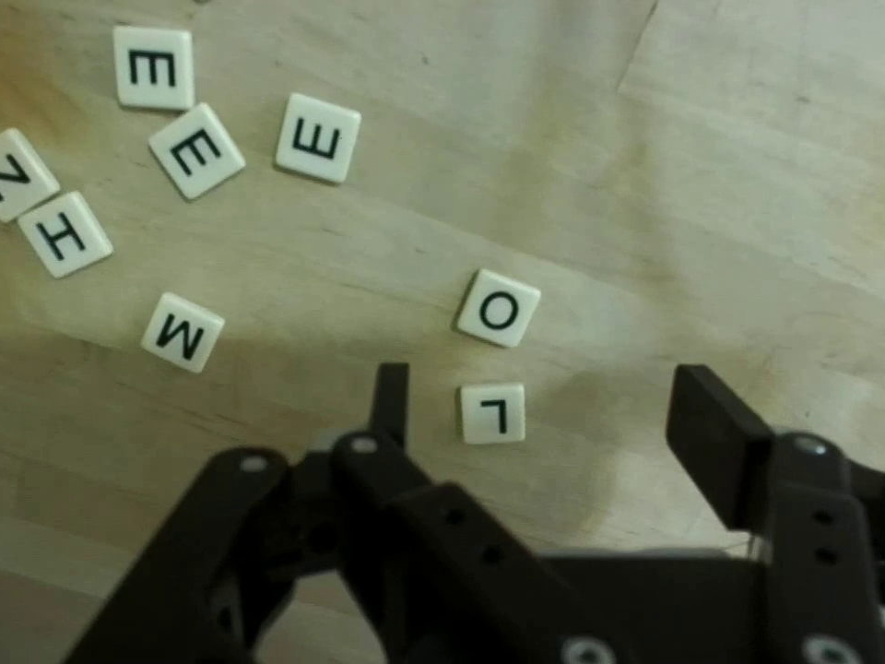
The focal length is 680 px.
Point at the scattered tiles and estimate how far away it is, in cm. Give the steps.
Pixel: (66, 236)
Edges: (46, 203), (84, 267)
Span in pixels = √((84 - 46)² + (267 - 203)²) = 74 px
True span ≈ 1.9 cm
Depth = focal length × true span / span in pixels = 680 × 1.9 / 74 = 17.5 cm
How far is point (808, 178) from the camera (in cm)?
18.0
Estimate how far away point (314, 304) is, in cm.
19.4
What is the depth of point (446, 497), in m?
0.10
